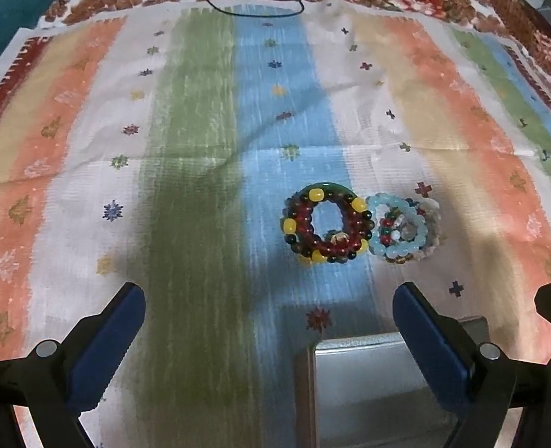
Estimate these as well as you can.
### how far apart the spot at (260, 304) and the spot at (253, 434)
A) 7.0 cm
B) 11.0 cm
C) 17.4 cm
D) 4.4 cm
B

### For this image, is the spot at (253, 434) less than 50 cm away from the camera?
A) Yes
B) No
A

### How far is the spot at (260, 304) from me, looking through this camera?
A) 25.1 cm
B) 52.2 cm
A

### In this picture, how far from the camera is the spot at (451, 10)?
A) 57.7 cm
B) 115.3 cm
A

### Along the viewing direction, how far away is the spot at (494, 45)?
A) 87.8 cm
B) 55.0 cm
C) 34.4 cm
B

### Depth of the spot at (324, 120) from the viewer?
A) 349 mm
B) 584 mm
A

